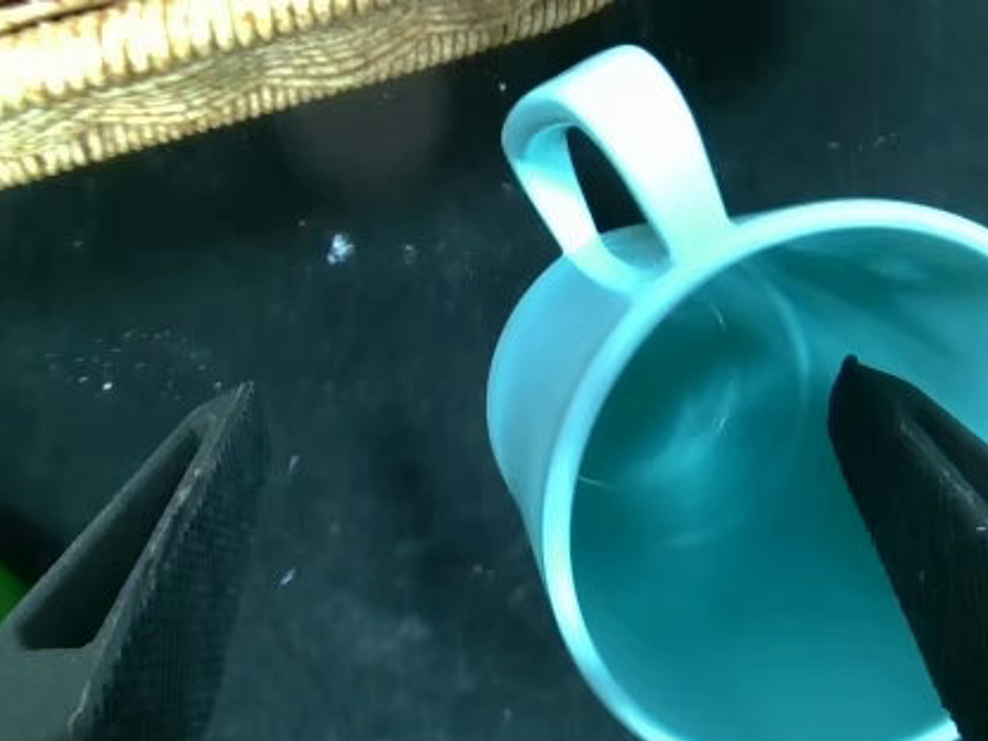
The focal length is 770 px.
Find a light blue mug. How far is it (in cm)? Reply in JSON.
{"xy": [708, 566], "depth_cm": 16.1}
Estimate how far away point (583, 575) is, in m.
0.15
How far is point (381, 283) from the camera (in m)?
0.17
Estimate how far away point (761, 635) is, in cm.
13.5
